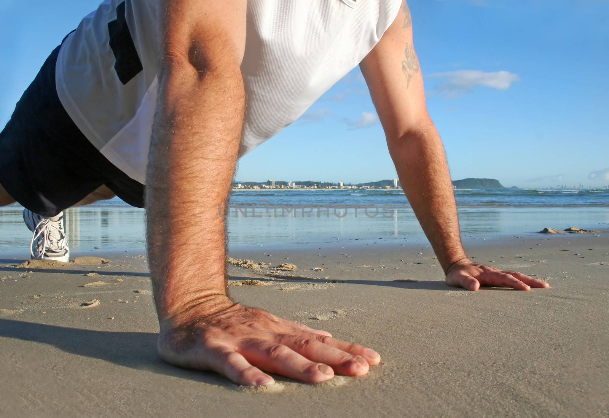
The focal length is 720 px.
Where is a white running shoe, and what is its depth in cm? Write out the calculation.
Position in the image: (47, 237)
Endpoints: (27, 209), (62, 262)
Apparent size = √((62 - 27)² + (262 - 209)²) = 64 px
Physical size ≈ 20.0 cm
Distance from the camera = focal length · physical size / apparent size = 720 · 20.0 / 64 = 225.0 cm
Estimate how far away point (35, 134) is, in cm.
154.8
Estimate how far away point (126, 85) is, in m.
1.457
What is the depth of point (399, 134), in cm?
178.5
